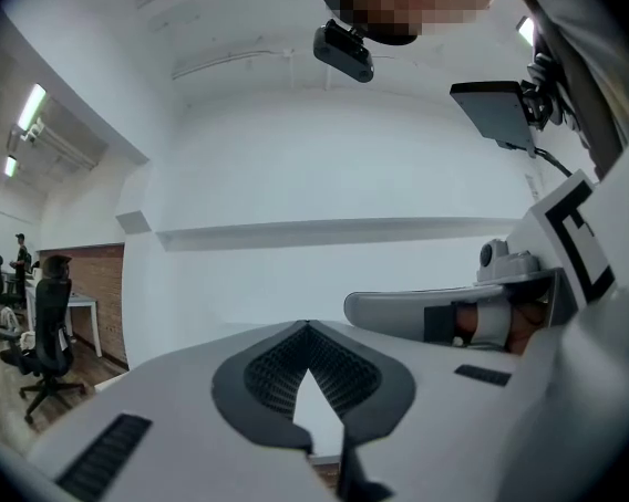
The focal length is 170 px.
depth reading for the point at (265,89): 1.33 metres
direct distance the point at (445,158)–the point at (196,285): 2.58 metres
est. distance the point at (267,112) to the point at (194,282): 1.72 metres
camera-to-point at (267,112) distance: 1.28 metres
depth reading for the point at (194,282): 1.19 metres
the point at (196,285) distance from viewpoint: 1.19 metres
